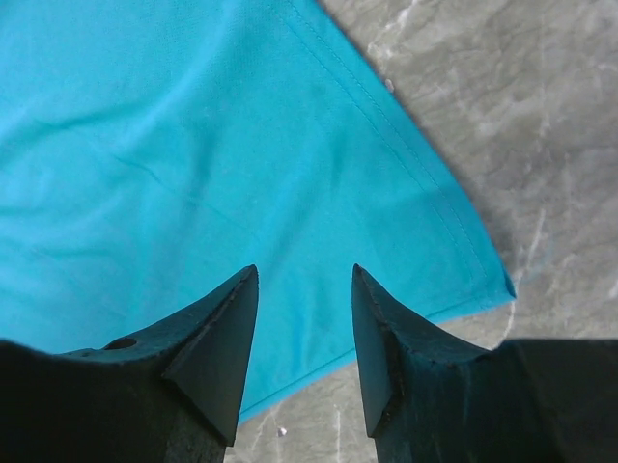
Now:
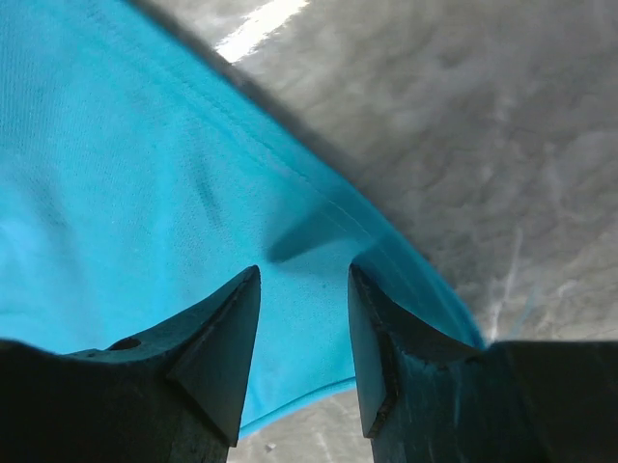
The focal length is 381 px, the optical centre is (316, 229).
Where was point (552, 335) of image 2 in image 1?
[556, 301]
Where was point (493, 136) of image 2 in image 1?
[535, 144]
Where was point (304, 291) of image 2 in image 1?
[380, 248]
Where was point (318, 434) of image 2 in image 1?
[337, 413]
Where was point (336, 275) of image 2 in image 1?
[409, 235]
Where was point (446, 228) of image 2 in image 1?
[496, 204]
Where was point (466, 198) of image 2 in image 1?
[513, 183]
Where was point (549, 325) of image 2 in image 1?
[555, 292]
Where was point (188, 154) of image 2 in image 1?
[335, 130]
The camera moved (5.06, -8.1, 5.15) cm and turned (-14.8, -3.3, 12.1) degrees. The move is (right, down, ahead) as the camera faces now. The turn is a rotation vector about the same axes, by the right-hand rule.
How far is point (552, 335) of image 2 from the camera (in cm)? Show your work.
Same point in image 1: (556, 301)
Lens distortion: small
Without the rotation = (556, 301) rotated by (14.8, 3.3, -12.1) degrees = (588, 147)
Shift in y = 147 - 335 = -188 px
Pixels from centre = 147 - 229 = -82 px
Depth = (focal length · move down - pixels from centre · move ahead) / shift = (381 · (-8.1) - (-82) · 5.15) / (-188) = (-3086.1 - (-422.3)) / (-188) = -2663.8 / (-188) = 14.2 cm
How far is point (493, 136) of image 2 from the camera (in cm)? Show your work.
Same point in image 1: (535, 144)
Lens distortion: small
Without the rotation = (535, 144) rotated by (14.8, 3.3, -12.1) degrees = (556, -30)
Shift in y = -30 - 136 = -166 px
Pixels from centre = -30 - 229 = -259 px
Depth = (focal length · move down - pixels from centre · move ahead) / shift = (381 · (-8.1) - (-259) · 5.15) / (-166) = (-3086.1 - (-1333.85)) / (-166) = -1752.25 / (-166) = 10.6 cm
